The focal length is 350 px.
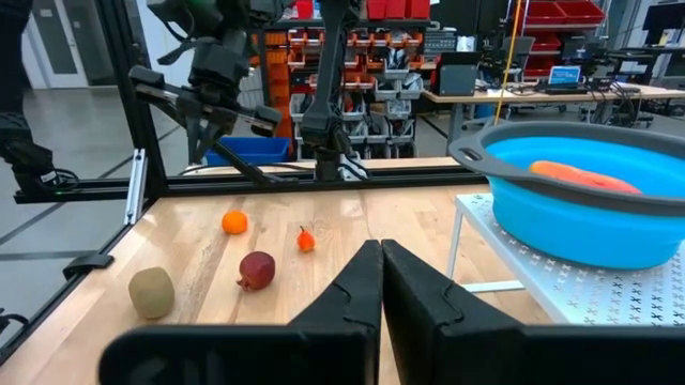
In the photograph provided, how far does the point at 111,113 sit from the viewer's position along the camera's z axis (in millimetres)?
4264

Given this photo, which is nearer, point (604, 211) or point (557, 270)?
point (604, 211)

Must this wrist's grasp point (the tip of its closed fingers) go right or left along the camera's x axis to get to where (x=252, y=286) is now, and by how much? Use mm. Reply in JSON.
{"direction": "left", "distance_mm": 131}

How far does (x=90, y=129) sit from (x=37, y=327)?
420.7cm

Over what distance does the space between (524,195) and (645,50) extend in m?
5.323

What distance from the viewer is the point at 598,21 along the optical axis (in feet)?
14.382

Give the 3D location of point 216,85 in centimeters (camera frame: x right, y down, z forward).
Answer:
(-15.8, -13.5, 43.0)

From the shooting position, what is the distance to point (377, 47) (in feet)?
7.288

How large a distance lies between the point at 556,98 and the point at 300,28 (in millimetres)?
1832

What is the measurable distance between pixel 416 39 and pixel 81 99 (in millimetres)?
4866

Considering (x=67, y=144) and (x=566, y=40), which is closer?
(x=67, y=144)

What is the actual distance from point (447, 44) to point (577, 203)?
338.2 centimetres

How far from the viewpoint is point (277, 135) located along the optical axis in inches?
111.55

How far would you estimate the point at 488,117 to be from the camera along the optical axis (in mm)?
4044

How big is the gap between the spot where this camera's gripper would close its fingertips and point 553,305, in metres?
0.203

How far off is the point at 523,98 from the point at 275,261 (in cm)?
233.6

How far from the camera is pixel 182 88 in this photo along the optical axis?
42.8 centimetres

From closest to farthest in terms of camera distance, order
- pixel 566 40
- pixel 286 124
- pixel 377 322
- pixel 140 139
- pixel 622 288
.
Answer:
pixel 377 322 < pixel 622 288 < pixel 140 139 < pixel 286 124 < pixel 566 40

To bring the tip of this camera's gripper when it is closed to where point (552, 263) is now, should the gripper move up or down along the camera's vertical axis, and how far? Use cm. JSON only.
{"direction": "down", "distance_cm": 3.9}

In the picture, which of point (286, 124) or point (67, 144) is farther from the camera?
point (67, 144)

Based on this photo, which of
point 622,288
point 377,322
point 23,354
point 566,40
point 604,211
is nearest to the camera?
point 377,322

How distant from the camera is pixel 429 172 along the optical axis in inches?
31.83

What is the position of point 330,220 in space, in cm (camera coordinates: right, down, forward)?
(-2.5, 4.9, 63.6)

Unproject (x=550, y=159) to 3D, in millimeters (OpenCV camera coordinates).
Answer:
(222, -37, 371)

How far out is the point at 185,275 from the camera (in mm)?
493

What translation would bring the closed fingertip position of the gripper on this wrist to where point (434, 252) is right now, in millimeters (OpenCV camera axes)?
(129, 73, 431)

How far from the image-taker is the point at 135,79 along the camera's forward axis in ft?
1.325
